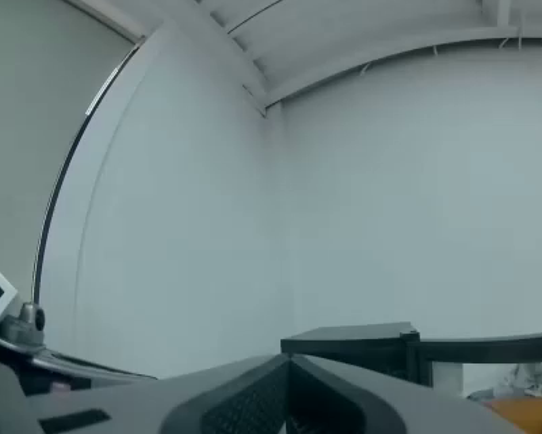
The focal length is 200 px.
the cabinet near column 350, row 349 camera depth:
0.42 meters
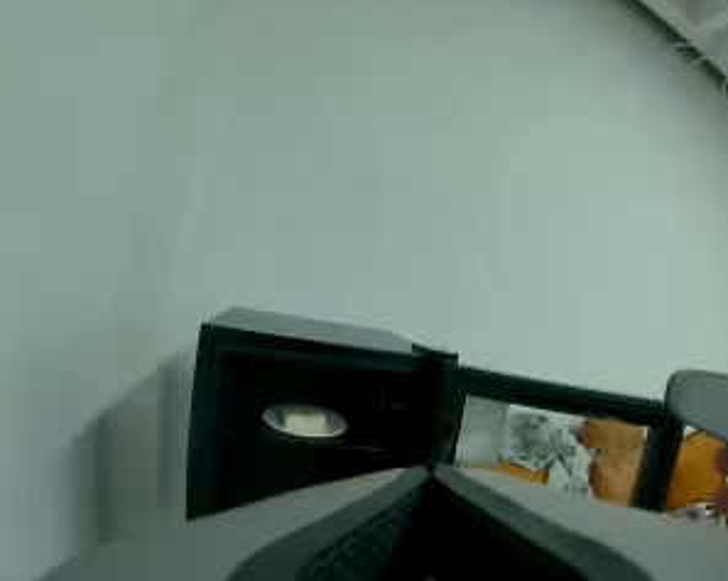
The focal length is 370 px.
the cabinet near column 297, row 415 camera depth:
0.65 meters
